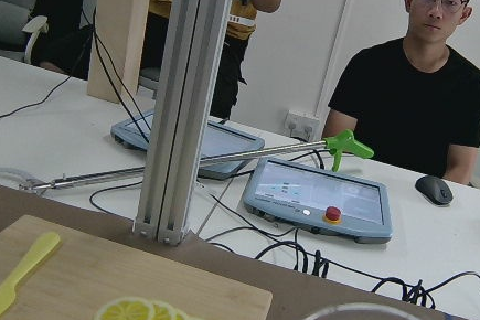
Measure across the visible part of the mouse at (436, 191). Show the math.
True size ≈ 9.3 cm
Edges: (422, 177), (449, 203)
Size in the image = √((449 - 422)² + (203 - 177)²) = 37 px
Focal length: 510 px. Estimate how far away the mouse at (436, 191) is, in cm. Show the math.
Distance = focal length · true size / size in the image = 510 · 9.3 / 37 = 128.2 cm
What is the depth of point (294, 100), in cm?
263.5
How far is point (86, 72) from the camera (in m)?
1.469
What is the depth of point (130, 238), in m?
0.659
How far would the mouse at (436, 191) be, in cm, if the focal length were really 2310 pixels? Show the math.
Distance = focal length · true size / size in the image = 2310 · 9.3 / 37 = 580.6 cm
